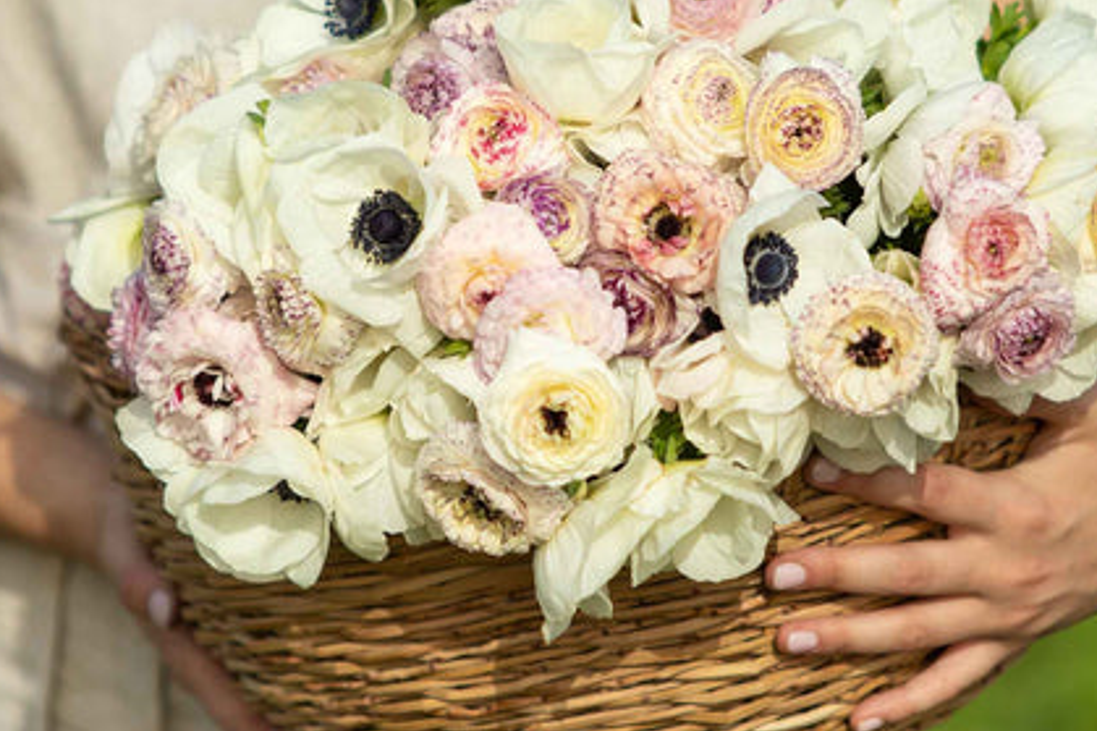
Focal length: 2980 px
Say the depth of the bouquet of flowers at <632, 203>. 38.7 inches
